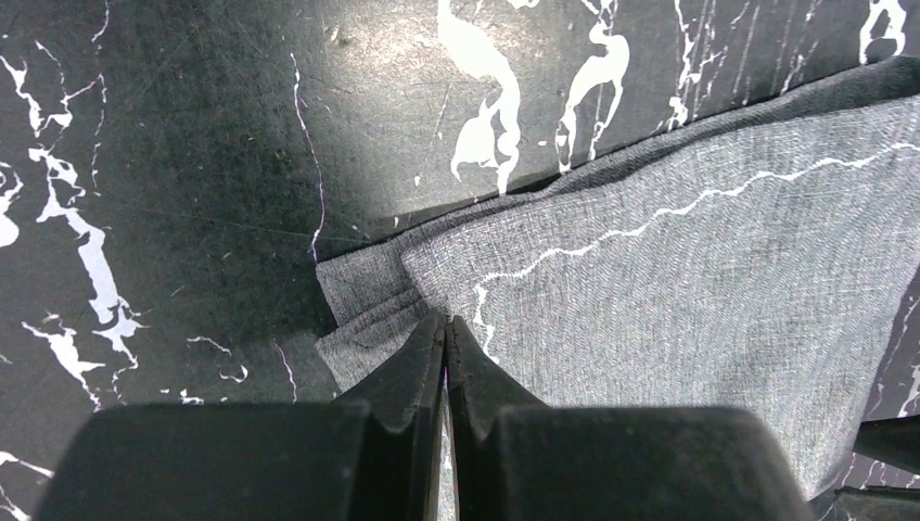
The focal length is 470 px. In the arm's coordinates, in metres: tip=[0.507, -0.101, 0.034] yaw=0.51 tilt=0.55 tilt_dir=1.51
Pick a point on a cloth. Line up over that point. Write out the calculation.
Cloth: at (688, 281)
Going straight down, the gripper lands at: (435, 306)
Gap right in the picture ≈ 0.107 m
Gap up in the picture ≈ -0.006 m (as if seen from straight overhead; perspective puts the point's pixel above the landing spot)
Picture right, in the arm's axes = (cos(yaw), sin(yaw)) = (cos(0.51), sin(0.51)) = (0.873, 0.488)
Picture up, in the arm's axes = (-sin(yaw), cos(yaw)) = (-0.488, 0.873)
Move = gap right · picture right + gap up · picture up = 0.107 · (0.873, 0.488) + (-0.006) · (-0.488, 0.873) = (0.096, 0.047) m
New position = tip + move = (0.507, -0.101) + (0.096, 0.047) = (0.603, -0.054) m
Distance to move = √(0.096² + 0.047²) = 0.107 m
Lined up before moving (within 0.02 m)? 0.107 ≥ 0.02, so no
